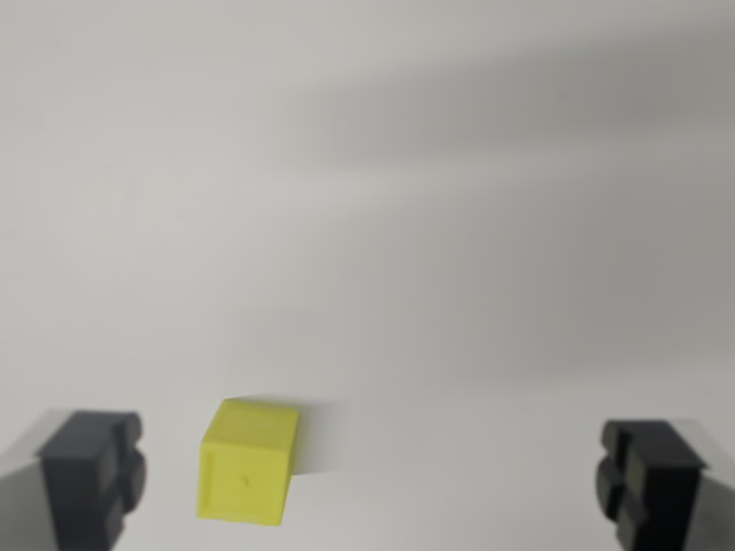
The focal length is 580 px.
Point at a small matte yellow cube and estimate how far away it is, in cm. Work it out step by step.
Position in the image: (246, 452)
Endpoints: (239, 522), (252, 402)
Apparent span = √((252 − 239)² + (522 − 402)²) = 121 px
Real span ≈ 7.6 cm
Depth = focal length × real span ÷ apparent span = 580 × 7.6 ÷ 121 = 36.4 cm
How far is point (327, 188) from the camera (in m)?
0.37
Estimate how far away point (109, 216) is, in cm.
37.2
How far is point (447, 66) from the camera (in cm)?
34.9
